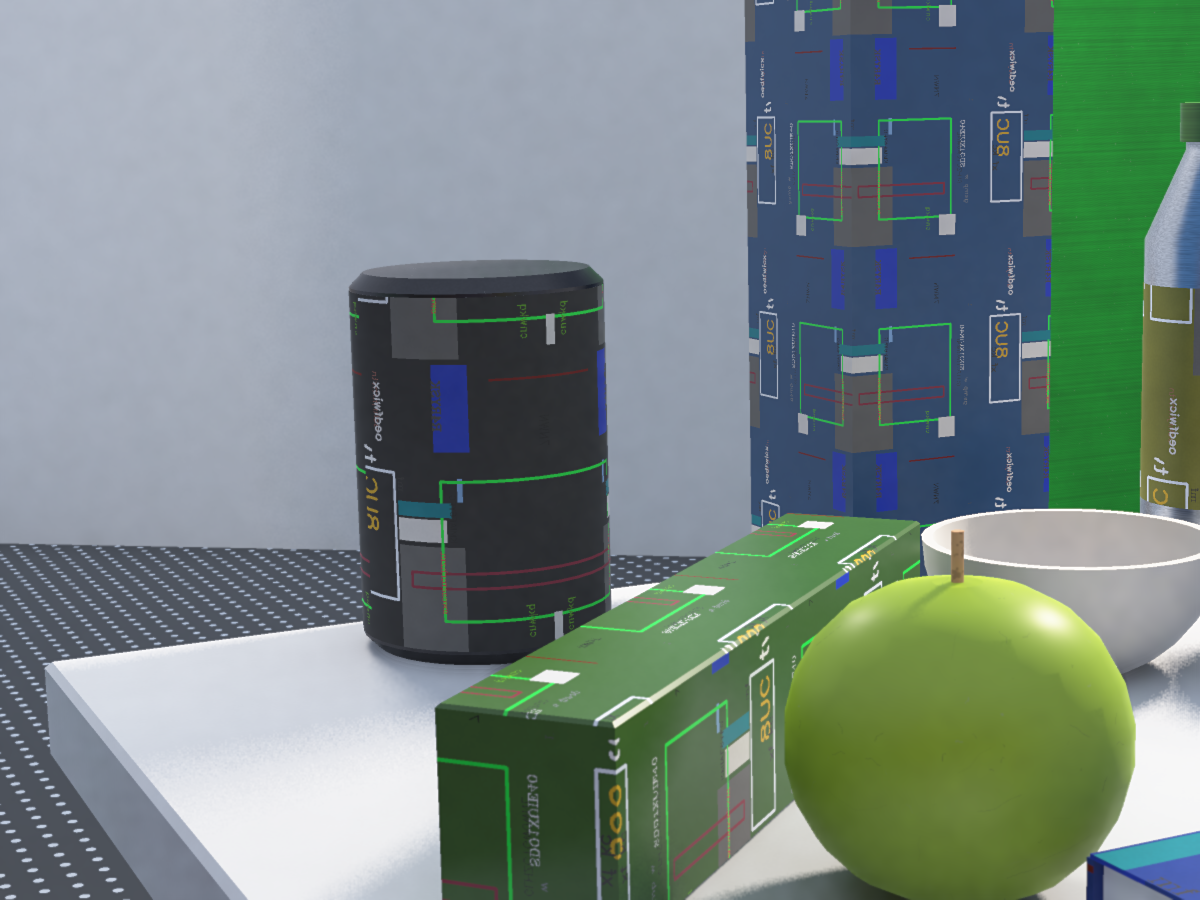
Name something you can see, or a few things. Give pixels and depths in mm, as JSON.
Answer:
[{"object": "can", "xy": [480, 456], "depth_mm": 588}, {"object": "box", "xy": [650, 722], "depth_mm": 401}]

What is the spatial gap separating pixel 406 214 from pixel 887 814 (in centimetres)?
363.5

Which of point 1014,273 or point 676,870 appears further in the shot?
point 1014,273

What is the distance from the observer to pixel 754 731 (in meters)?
0.45

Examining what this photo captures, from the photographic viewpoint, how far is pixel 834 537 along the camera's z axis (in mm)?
543

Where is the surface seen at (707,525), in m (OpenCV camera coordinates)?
(0.201, 0.141, 3.952)

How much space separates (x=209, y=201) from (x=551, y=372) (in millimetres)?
3554

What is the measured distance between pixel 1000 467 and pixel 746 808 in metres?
0.24

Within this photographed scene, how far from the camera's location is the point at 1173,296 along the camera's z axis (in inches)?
28.14

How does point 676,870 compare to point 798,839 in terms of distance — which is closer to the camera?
point 676,870

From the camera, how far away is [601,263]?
12.826 feet

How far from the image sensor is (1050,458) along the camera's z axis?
2078mm

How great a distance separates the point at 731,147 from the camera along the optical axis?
3.83m

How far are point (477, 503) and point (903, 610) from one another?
20.8cm

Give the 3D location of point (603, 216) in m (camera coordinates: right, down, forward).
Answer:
(0.006, -0.429, 3.894)

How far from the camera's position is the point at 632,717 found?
0.39 m

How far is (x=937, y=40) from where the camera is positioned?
0.63 meters

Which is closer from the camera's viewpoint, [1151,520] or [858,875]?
[858,875]
